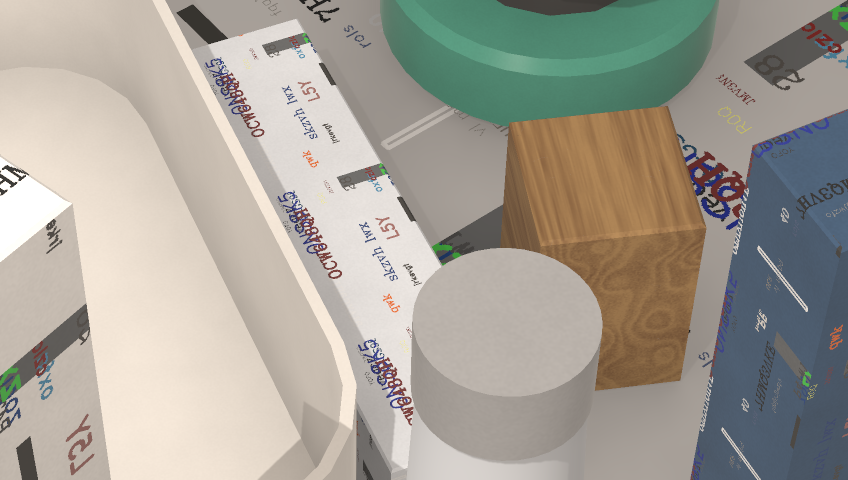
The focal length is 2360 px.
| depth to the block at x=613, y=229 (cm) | 68.3 |
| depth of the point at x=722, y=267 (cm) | 77.3 |
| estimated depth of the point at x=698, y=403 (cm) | 73.7 |
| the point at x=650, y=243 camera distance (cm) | 68.7 |
